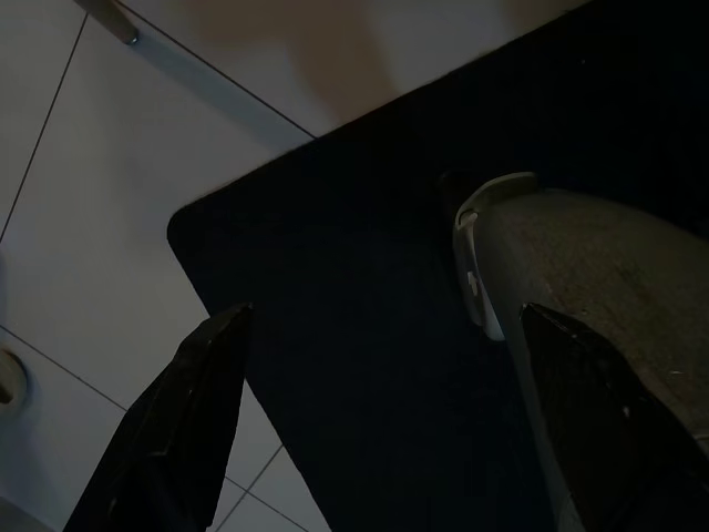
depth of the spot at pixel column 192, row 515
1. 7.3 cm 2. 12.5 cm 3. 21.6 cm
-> 1
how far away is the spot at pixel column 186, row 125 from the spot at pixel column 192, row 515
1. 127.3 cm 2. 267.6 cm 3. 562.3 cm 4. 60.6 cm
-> 4
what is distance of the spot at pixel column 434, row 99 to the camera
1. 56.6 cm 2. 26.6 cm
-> 1
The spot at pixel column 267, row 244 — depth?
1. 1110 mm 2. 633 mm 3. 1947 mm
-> 2
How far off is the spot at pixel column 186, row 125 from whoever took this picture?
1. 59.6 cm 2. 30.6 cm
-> 1
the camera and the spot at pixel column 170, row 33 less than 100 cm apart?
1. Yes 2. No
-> 1
